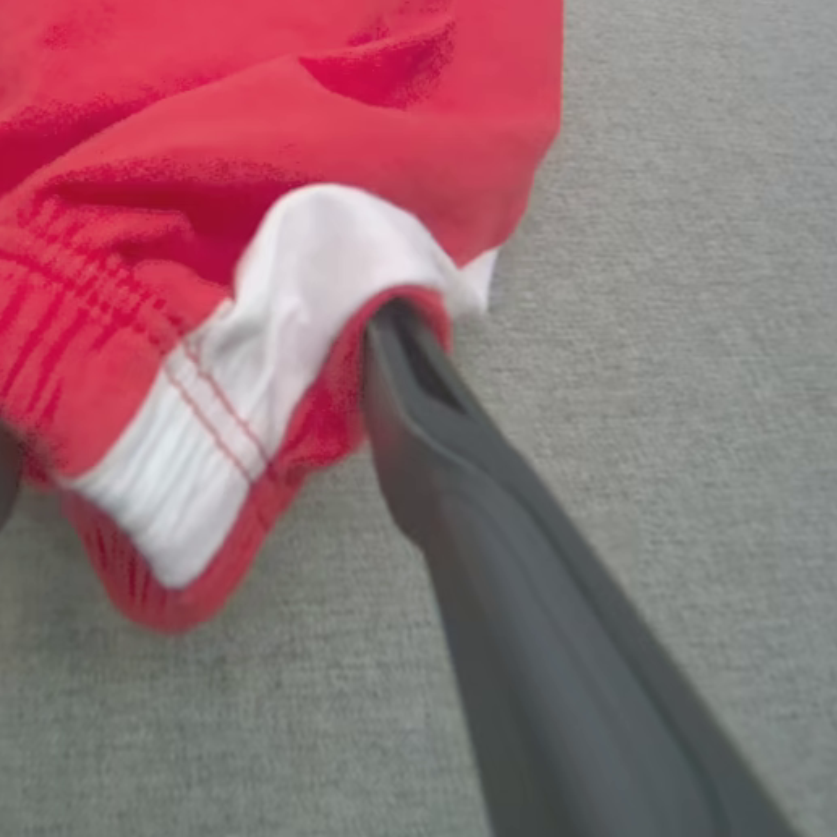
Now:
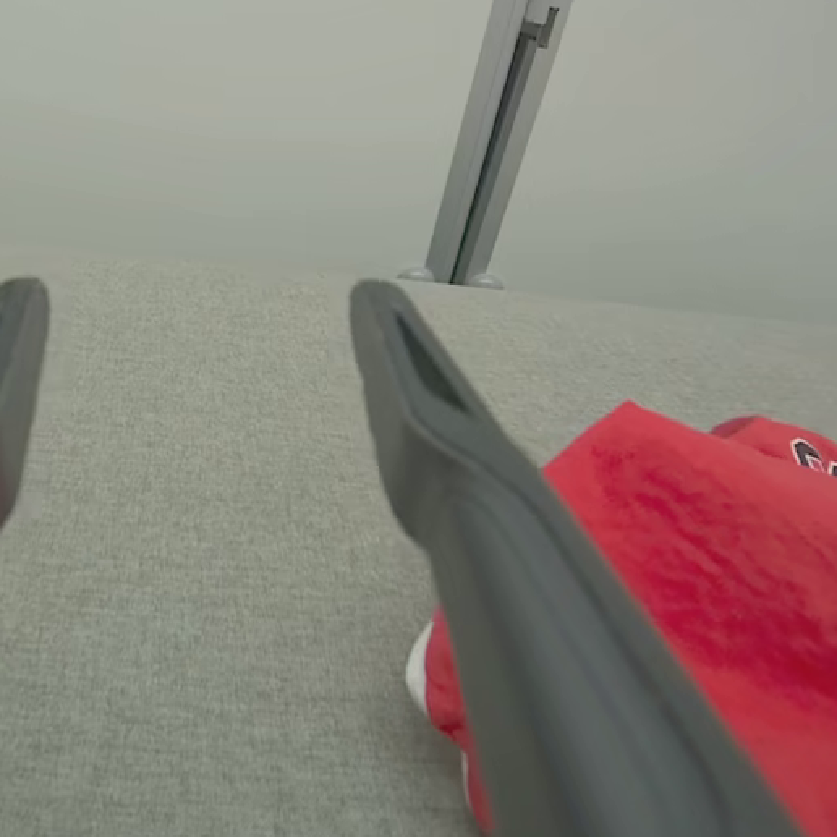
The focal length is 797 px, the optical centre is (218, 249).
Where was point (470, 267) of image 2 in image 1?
out of view
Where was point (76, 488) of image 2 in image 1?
out of view
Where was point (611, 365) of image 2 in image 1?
out of view
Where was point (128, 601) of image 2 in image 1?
hidden
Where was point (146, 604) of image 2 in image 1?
hidden
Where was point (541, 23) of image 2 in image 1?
out of view
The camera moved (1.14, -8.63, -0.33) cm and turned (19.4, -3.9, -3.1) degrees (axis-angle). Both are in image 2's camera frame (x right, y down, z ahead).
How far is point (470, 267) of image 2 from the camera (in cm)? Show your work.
Same point in image 1: out of view, so can't triangulate
Depth by eye ~ 80.8 cm
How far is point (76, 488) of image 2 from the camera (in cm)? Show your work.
Same point in image 1: out of view, so can't triangulate
Depth by eye ~ 29.0 cm
